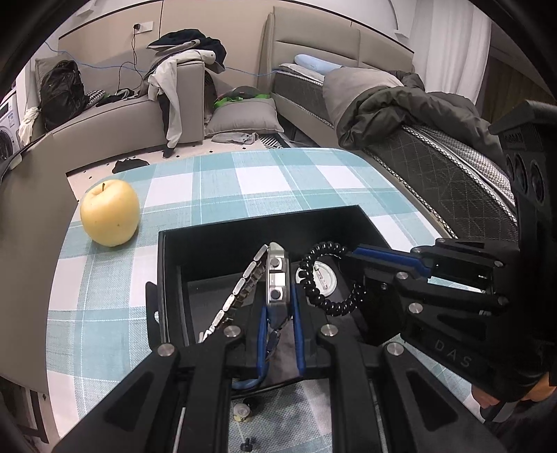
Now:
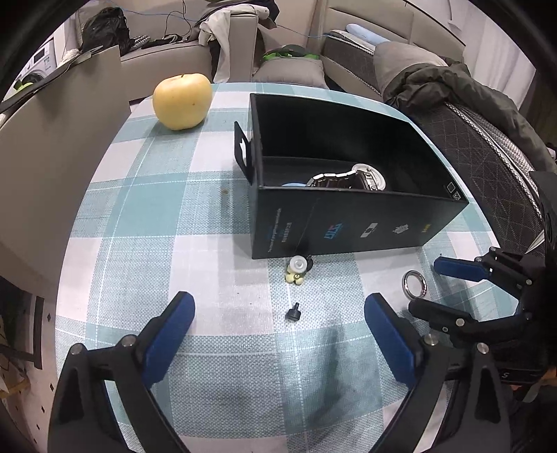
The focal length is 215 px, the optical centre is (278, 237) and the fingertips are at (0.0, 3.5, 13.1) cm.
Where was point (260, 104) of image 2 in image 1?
[173, 240]
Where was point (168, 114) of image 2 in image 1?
[98, 235]
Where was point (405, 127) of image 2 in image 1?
[353, 213]
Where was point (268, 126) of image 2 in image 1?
[192, 252]
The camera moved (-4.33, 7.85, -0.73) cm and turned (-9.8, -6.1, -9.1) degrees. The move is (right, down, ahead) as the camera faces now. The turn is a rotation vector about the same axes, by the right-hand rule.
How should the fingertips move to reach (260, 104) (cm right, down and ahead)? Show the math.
Same point in image 1: (173, 240)
Lens distortion: too large to triangulate
Depth by eye ≈ 15.5 cm
Right of the camera ≈ -1.5 cm
Down from the camera ≈ -11.2 cm
From the fingertips = (right, down, depth) − fingertips = (-1.5, -11.2, 15.5) − (0.0, 3.5, 13.1) = (-1.5, -14.7, 2.4) cm
Between the fingers? no
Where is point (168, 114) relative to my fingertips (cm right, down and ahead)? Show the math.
Same point in image 1: (98, 235)
Lens distortion: too large to triangulate
Depth by eye ≈ 18.6 cm
Right of the camera ≈ -12.2 cm
Down from the camera ≈ -13.6 cm
From the fingertips = (right, down, depth) − fingertips = (-12.2, -13.6, 18.6) − (0.0, 3.5, 13.1) = (-12.2, -17.1, 5.5) cm
Between the fingers? no
